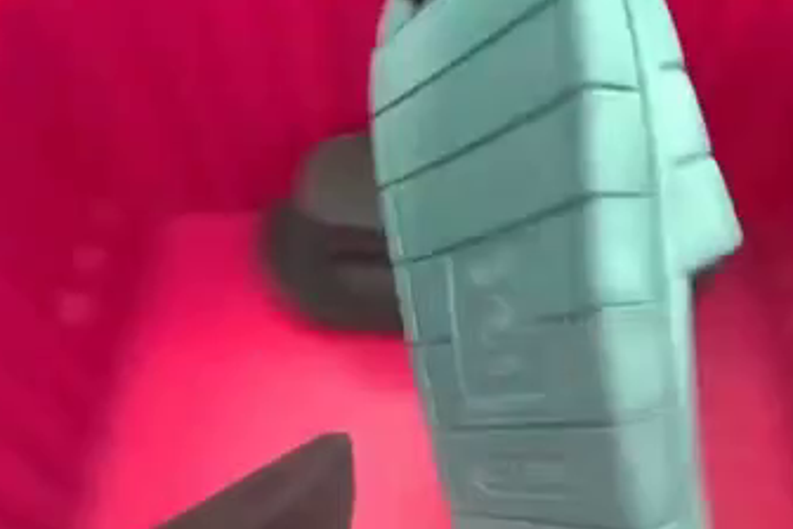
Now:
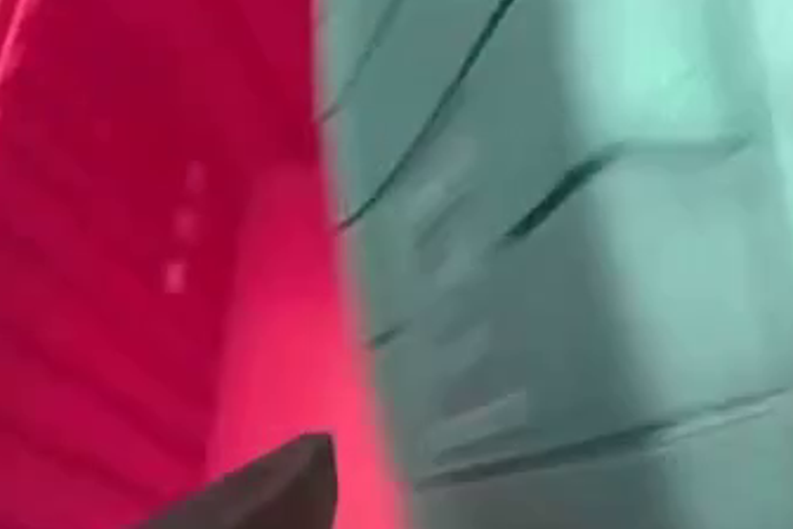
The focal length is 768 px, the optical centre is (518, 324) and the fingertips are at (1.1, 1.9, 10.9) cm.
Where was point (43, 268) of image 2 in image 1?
out of view
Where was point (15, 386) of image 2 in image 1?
out of view
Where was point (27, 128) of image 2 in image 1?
out of view
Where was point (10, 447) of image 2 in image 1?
out of view
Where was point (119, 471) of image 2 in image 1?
[2, 489]
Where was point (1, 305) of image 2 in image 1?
out of view
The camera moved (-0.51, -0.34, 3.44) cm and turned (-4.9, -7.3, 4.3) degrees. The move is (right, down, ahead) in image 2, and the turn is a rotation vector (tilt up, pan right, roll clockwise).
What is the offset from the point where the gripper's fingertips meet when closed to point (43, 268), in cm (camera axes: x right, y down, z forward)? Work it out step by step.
Match in image 1: out of view, so can't triangulate
Depth ≈ 27.6 cm
Right of the camera ≈ -17.2 cm
Down from the camera ≈ -2.1 cm
Offset = (right, down, depth) - fingertips = (-17.2, -2.1, 27.6) - (1.1, 1.9, 10.9) = (-18.3, -4.0, 16.7) cm
Would closing now pinch that exact spot? no
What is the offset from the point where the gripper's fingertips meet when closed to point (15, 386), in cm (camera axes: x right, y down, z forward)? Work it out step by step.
Match in image 1: out of view, so can't triangulate
Depth ≈ 25.5 cm
Right of the camera ≈ -16.9 cm
Down from the camera ≈ 2.1 cm
Offset = (right, down, depth) - fingertips = (-16.9, 2.1, 25.5) - (1.1, 1.9, 10.9) = (-18.0, 0.2, 14.6) cm
Would closing now pinch that exact spot? no
